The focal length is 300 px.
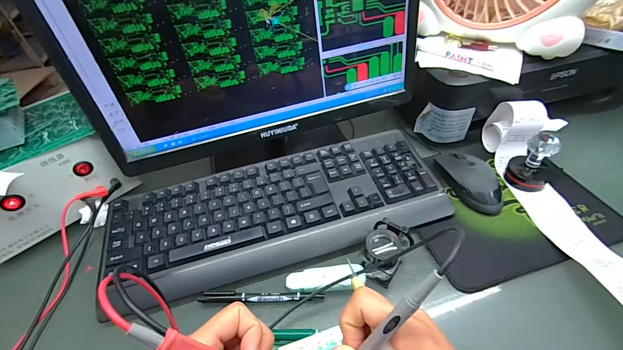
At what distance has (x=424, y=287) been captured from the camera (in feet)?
0.57

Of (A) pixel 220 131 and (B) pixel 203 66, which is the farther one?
(A) pixel 220 131

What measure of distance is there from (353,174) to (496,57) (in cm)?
27.2

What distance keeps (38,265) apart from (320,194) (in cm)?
39.1

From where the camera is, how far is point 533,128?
0.44 m

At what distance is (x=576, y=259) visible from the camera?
0.33 m

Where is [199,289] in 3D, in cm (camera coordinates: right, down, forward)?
(-12.6, 12.8, 33.9)

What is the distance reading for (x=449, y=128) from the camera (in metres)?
0.47

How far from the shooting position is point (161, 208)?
0.40m

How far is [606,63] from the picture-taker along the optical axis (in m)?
0.44

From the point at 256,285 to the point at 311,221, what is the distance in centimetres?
9.9

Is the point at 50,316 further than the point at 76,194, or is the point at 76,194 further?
the point at 76,194

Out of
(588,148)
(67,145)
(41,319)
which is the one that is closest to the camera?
(41,319)

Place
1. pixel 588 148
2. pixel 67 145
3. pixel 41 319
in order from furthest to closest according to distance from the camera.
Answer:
1. pixel 588 148
2. pixel 67 145
3. pixel 41 319

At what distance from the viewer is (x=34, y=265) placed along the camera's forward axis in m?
0.40

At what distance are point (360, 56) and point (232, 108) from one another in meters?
0.38

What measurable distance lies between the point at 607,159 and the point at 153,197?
0.78m

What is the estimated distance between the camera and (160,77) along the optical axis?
0.36 meters

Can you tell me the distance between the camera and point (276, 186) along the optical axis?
41.2 centimetres

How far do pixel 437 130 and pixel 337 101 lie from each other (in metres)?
0.17

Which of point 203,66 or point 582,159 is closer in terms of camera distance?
point 203,66

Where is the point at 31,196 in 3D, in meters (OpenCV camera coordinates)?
(-0.352, 0.027, 0.379)

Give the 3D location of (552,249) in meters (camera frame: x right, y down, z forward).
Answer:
(0.283, 0.087, 0.353)
